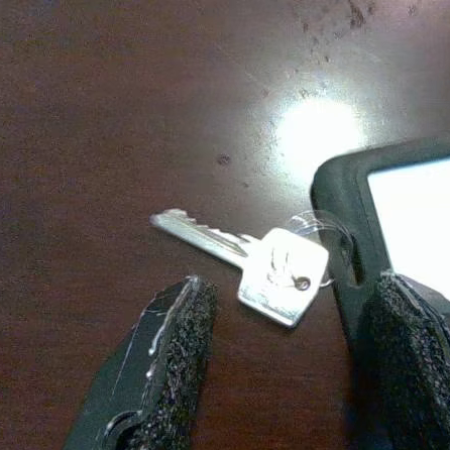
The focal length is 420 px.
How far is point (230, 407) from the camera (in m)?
0.104
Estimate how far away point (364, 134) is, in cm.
12.7
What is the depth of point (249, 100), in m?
0.133
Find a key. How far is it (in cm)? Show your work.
Location: (284, 264)
Endpoints: (160, 214), (316, 292)
Apparent size = sqrt((316 - 160)**2 + (292 - 214)**2) = 174 px
Actual size ~ 5.1 cm
Depth = focal length * actual size / apparent size = 420 * 5.1 / 174 = 12.3 cm
